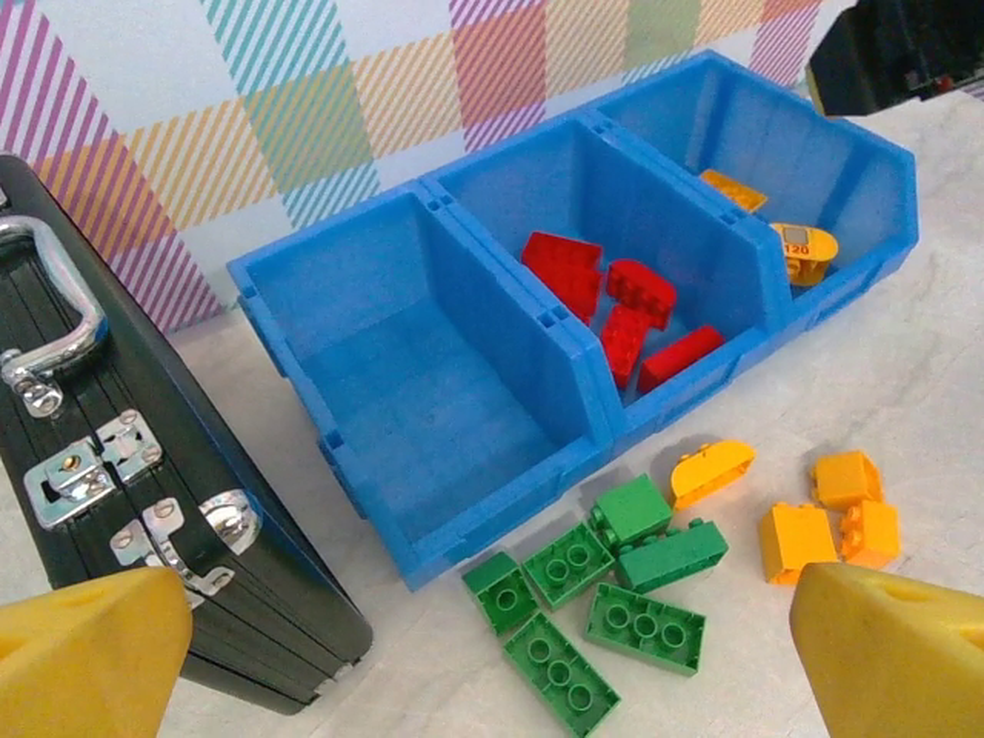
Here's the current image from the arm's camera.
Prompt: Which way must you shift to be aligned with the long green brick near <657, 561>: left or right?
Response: Pretty sure it's right.

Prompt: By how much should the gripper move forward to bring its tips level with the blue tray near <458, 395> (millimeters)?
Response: 346 mm from the fingertips.

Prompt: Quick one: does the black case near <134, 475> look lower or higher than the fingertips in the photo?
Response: The black case near <134, 475> is higher in the photo.

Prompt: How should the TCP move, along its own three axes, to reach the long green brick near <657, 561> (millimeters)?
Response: It's 103 mm to the right, 186 mm down and 203 mm forward in the gripper's frame.

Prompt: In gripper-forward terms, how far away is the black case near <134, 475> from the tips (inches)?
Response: Still 3.9 in.

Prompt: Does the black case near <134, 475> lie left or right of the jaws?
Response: Should be left.

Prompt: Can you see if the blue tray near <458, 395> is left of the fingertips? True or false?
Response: True

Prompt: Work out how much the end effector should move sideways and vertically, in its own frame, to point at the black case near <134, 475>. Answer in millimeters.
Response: In the gripper's own frame, pointing the fingers straight at the black case near <134, 475> calls for a shift of 118 mm to the left and 48 mm down.

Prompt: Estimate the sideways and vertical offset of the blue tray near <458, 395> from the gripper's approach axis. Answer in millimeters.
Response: To line the gripper up with the blue tray near <458, 395> in its own frame, it should move 19 mm to the left and 151 mm down.

